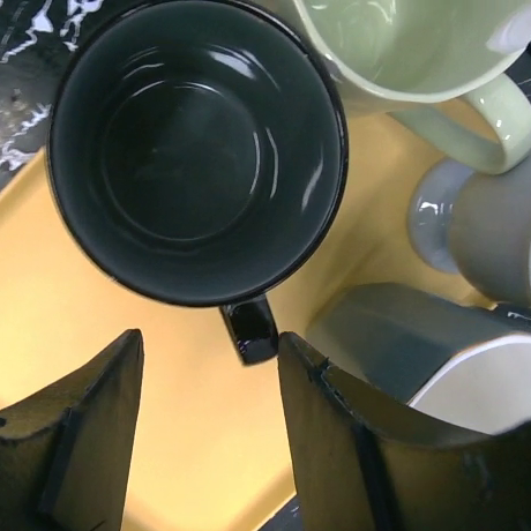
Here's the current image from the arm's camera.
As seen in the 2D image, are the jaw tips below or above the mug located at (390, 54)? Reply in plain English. In the 2D image, the jaw tips are below the mug located at (390, 54).
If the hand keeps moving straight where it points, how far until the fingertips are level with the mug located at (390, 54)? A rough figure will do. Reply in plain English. Roughly 129 mm ahead of the tips.
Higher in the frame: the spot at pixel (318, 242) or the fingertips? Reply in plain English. In the frame, the spot at pixel (318, 242) appears higher than the fingertips.
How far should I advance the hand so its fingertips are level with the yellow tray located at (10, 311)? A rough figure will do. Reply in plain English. Something like 51 mm.
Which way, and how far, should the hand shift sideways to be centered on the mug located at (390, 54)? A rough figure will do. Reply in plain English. My estimate is 82 mm right.
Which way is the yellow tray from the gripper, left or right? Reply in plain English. Looks like left.
